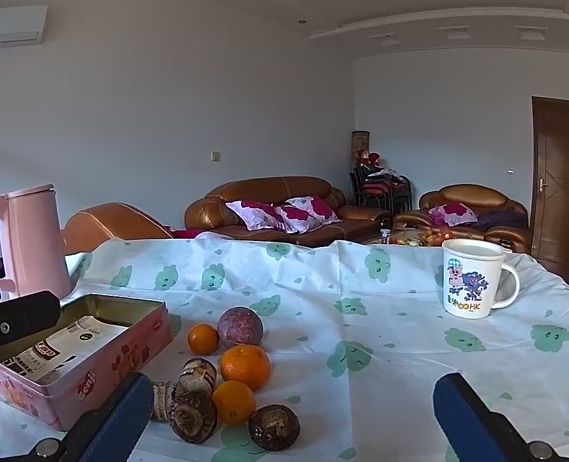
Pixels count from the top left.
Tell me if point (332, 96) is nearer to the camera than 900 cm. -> Yes
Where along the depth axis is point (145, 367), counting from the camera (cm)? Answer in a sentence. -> The estimated depth of point (145, 367) from the camera is 32.4 cm.
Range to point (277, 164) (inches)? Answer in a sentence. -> The range from the camera to point (277, 164) is 150.1 in.
